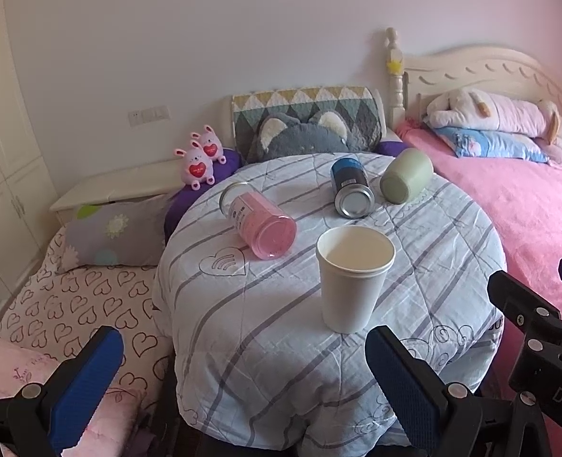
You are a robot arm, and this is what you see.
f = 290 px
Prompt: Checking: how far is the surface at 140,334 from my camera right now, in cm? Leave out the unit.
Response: 79.6

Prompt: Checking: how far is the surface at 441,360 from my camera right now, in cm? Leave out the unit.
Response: 26.3

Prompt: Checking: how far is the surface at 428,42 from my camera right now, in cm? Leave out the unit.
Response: 113.7

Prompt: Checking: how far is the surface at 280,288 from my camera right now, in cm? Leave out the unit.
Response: 34.7

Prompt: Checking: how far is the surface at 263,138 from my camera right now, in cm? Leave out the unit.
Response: 118.8

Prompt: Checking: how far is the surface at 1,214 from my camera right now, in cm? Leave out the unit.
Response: 116.8

